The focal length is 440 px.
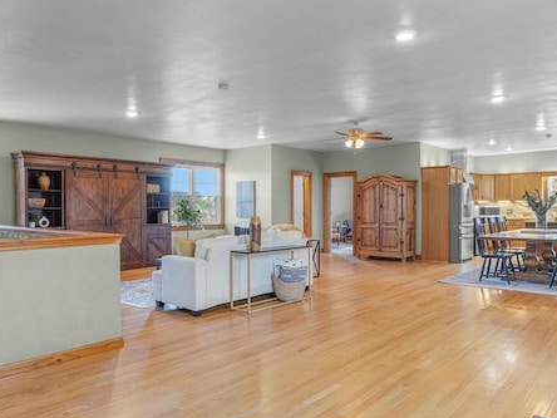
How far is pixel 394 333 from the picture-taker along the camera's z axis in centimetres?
440

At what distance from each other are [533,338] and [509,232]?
3.91 m

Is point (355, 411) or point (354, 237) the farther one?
point (354, 237)

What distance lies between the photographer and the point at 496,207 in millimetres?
12023

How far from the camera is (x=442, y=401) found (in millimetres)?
2883

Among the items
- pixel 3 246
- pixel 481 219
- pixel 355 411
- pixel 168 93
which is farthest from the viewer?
pixel 481 219

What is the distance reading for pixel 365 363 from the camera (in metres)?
3.56

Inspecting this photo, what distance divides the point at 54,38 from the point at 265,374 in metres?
3.11

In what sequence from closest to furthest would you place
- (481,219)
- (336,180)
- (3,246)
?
1. (3,246)
2. (481,219)
3. (336,180)

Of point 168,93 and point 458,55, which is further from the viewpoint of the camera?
point 168,93

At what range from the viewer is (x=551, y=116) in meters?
7.11

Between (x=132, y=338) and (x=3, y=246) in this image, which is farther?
(x=132, y=338)

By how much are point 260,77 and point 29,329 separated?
3.22m

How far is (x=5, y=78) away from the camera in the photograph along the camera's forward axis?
14.9 feet

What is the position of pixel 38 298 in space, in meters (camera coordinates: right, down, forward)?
(-1.91, 0.71, 3.40)

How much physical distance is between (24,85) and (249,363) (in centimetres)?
390

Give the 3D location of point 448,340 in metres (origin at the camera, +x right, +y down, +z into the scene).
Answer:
(1.57, 1.22, 4.18)

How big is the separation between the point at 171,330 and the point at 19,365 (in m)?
1.50

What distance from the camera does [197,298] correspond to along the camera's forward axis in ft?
16.5

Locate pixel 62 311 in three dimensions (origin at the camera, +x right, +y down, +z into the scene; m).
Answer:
(-1.78, 0.85, 3.54)

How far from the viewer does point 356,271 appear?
27.6 feet

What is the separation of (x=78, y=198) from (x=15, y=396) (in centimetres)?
504

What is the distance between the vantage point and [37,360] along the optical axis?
3340mm
